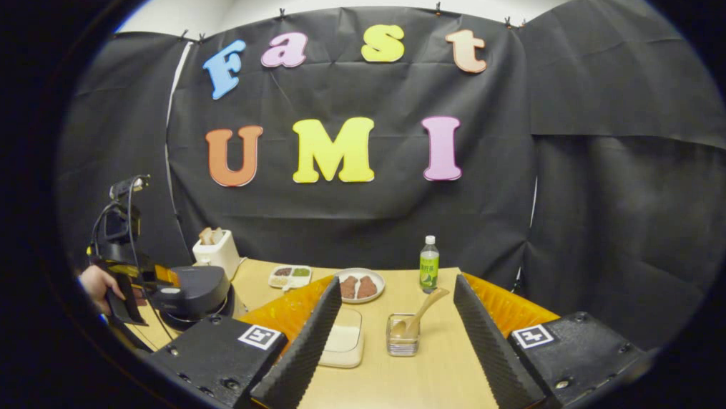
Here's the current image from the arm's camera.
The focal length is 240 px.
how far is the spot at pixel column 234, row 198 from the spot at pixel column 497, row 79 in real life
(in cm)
139.5
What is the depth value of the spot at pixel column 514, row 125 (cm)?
83.1
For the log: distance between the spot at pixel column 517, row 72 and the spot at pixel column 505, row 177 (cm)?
64.0
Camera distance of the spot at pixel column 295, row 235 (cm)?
101.7
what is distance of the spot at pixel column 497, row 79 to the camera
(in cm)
79.4
